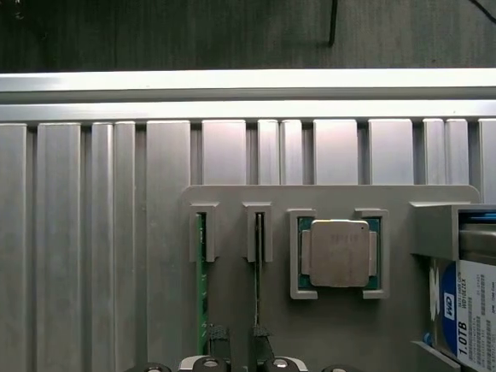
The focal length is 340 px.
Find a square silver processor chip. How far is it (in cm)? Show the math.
Pixel: (339, 241)
Opposite edges: (339, 220), (339, 286)
Span in pixels = 286 - 220 = 66 px
Physical span ≈ 4.3 cm
Distance = focal length × physical span / span in pixels = 340 × 4.3 / 66 = 22.2 cm
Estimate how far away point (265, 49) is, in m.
1.11
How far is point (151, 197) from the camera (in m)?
0.24
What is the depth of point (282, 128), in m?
0.24
